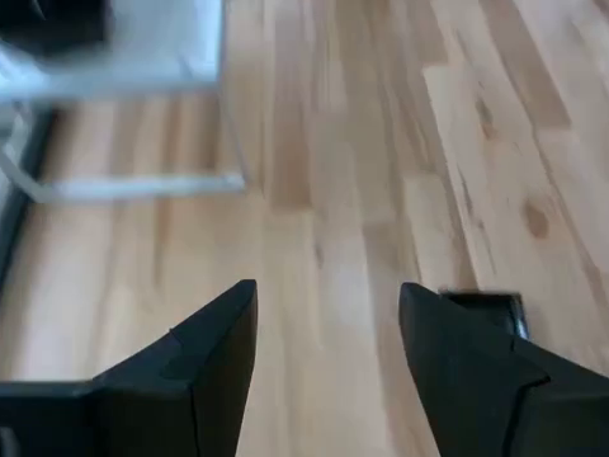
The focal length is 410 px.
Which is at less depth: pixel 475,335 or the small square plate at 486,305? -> Pixel 475,335.
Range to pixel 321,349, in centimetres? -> About 32.4 cm.
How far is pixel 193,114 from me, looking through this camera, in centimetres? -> About 45.0 cm.
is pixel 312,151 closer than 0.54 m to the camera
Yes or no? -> Yes.
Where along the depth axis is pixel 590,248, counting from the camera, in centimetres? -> About 35.1 cm.
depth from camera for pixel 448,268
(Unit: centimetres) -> About 35.0 cm.
